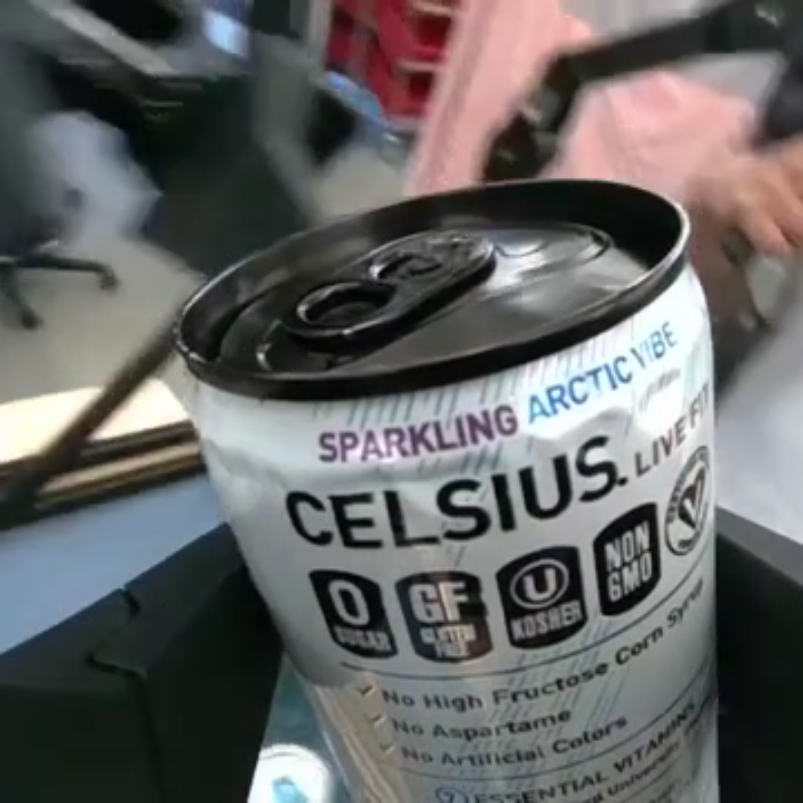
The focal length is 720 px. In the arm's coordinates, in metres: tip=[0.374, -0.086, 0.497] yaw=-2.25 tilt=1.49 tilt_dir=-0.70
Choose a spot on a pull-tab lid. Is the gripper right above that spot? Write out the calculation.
Pull-tab lid: at (447, 286)
Spot straight below the gripper: (488, 534)
Gap right in the image ≈ -0.016 m
Gap up in the image ≈ -0.013 m, ignoring height (the point only appears above the landing spot because of the viewpoint)
Image right, in the arm's axes = (cos(yaw), sin(yaw)) = (cos(-2.25), sin(-2.25)) = (-0.628, -0.778)
Image up, in the arm's axes = (-sin(yaw), cos(yaw)) = (0.778, -0.628)
Move = gap right · image right + gap up · image up = -0.016 · (-0.628, -0.778) + (-0.013) · (0.778, -0.628) = (0.000, 0.021) m
New position = tip + move = (0.374, -0.086) + (0.000, 0.021) = (0.374, -0.065) m
Length of the move = √(0.000² + 0.021²) = 0.021 m
Lined up (within 0.02 m)? 0.021 ≥ 0.02, so no
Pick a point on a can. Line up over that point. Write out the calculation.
Can: at (462, 393)
Spot straight below the gripper: (488, 534)
Gap right in the image ≈ -0.014 m
Gap up in the image ≈ -0.033 m, ignoring height (the point only appears above the landing spot because of the viewpoint)
Image right, in the arm's axes = (cos(yaw), sin(yaw)) = (cos(-2.25), sin(-2.25)) = (-0.628, -0.778)
Image up, in the arm's axes = (-sin(yaw), cos(yaw)) = (0.778, -0.628)
Move = gap right · image right + gap up · image up = -0.014 · (-0.628, -0.778) + (-0.033) · (0.778, -0.628) = (-0.017, 0.032) m
New position = tip + move = (0.374, -0.086) + (-0.017, 0.032) = (0.357, -0.054) m
Length of the move = √((-0.017)² + 0.032²) = 0.036 m
Lined up before the move (within 0.02 m)? 0.036 ≥ 0.02, so no
